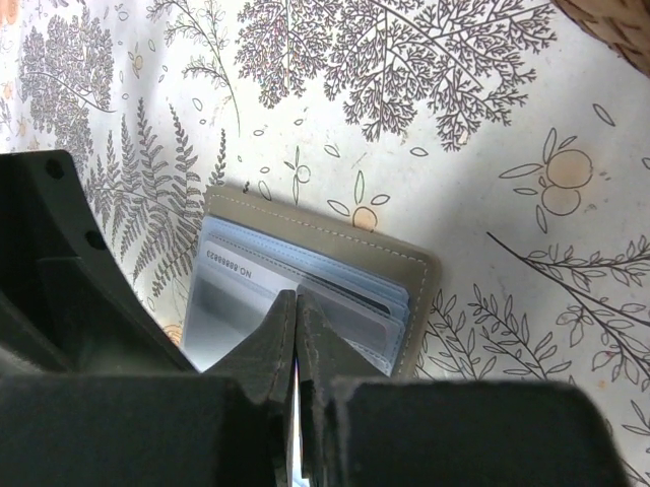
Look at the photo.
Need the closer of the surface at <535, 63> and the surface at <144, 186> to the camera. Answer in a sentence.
Looking at the surface at <535, 63> and the surface at <144, 186>, what sits nearer the lens is the surface at <535, 63>.

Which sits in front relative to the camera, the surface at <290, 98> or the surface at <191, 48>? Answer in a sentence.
Of the surface at <290, 98> and the surface at <191, 48>, the lower depth value goes to the surface at <290, 98>.

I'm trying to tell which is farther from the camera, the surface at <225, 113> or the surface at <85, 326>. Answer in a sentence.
Checking the surface at <225, 113> against the surface at <85, 326>, the farther from the camera turns out to be the surface at <225, 113>.

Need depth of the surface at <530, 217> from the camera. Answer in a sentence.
The surface at <530, 217> is at a depth of 118 mm.

